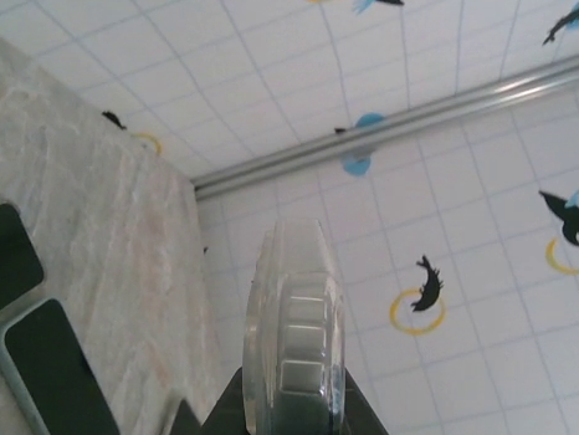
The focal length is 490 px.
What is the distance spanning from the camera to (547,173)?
2.398ft

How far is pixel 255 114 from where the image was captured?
70.2 cm

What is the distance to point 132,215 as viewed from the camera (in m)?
0.582

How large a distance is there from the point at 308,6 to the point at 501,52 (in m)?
0.318

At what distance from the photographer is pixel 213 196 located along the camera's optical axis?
2.810 ft

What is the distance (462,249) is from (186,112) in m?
0.449

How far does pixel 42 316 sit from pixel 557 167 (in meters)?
0.708

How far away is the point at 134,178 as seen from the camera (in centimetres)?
61.6

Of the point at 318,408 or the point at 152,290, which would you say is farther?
the point at 152,290

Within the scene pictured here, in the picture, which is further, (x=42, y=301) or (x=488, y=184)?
(x=488, y=184)

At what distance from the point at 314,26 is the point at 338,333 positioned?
53.9cm

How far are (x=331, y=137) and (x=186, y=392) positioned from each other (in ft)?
1.477

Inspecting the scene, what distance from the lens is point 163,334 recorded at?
57.1cm

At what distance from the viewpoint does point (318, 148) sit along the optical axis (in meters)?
0.807

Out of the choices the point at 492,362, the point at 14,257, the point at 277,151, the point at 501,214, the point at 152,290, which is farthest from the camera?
the point at 277,151

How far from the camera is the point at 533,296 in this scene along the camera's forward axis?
693 millimetres

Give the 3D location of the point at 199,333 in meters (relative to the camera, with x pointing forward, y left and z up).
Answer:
(0.665, 0.124, -0.159)

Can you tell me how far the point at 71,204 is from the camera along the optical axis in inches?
18.62

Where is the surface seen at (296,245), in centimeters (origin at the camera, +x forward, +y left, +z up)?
(8.9, -0.1, -0.5)

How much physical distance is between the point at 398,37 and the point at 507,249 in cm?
34.6

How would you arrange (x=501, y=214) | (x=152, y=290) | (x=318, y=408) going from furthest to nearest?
(x=501, y=214)
(x=152, y=290)
(x=318, y=408)

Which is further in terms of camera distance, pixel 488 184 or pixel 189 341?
pixel 488 184

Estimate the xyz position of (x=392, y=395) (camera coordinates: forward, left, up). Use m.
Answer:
(0.706, -0.149, -0.260)
